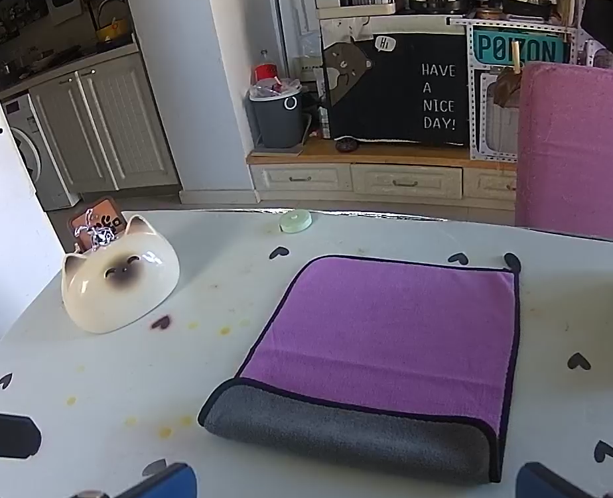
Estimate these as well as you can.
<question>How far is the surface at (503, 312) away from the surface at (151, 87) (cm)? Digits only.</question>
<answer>220.8</answer>
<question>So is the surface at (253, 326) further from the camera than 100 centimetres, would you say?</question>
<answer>No</answer>
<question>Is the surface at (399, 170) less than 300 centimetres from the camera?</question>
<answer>Yes</answer>
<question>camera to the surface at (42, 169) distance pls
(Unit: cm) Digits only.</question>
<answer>282.2</answer>
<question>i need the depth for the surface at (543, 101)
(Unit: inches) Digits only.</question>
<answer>58.1</answer>
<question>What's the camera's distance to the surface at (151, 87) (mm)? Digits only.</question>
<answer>2296</answer>
